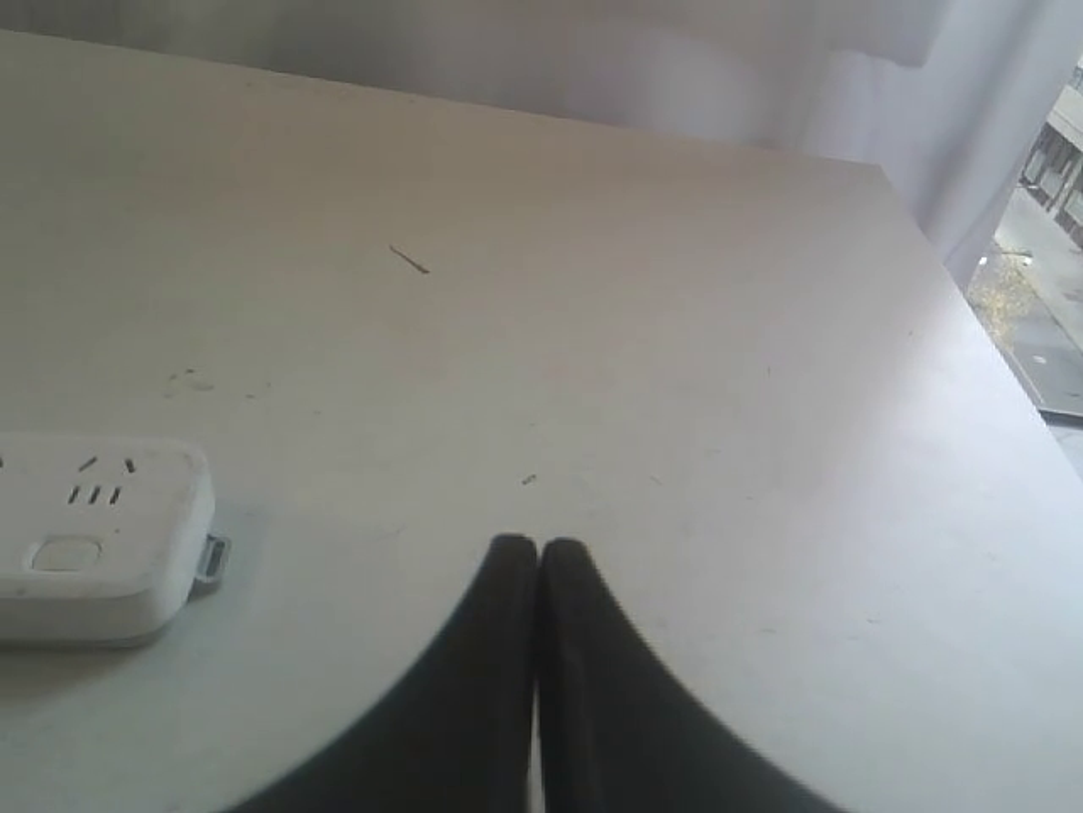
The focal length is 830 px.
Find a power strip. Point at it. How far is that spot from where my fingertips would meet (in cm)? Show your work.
Where the fingertips would meet: pixel (535, 591), depth ~ 12.0 cm
Power strip: pixel (95, 536), depth ~ 25.2 cm
Forward = object depth - fingertip depth = 25.2 - 12.0 = 13.2 cm
Right of the fingertips ~ -13.2 cm
Down from the fingertips ~ 1.8 cm
Total distance = sqrt(forward**2 + right**2 + down**2) = sqrt(13.2**2 + (-13.2)**2 + 1.8**2) = 18.8 cm
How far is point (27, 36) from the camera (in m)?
0.650
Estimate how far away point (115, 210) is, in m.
0.463
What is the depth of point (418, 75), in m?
0.659
